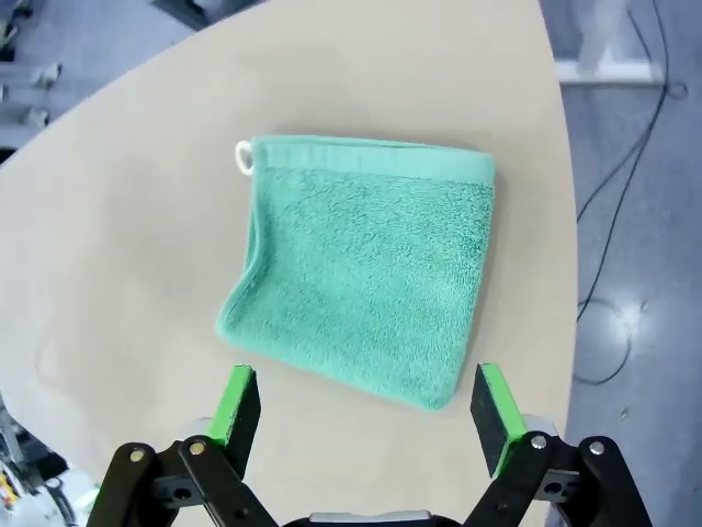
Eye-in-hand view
distance camera point (446, 179)
=> Point (446, 179) sits about 23.3 centimetres away.
What is the distance between point (480, 296) and point (446, 179), measured point to point?
=> I'd say 8.6 centimetres.
how far past point (555, 86) is point (68, 301), depth-wise
=> Around 24.2 centimetres deeper.
Report the depth value at point (269, 451).
=> Around 35.0 centimetres.
How far is point (480, 296) from me, looking through this camera?
=> 26.5 centimetres from the camera.
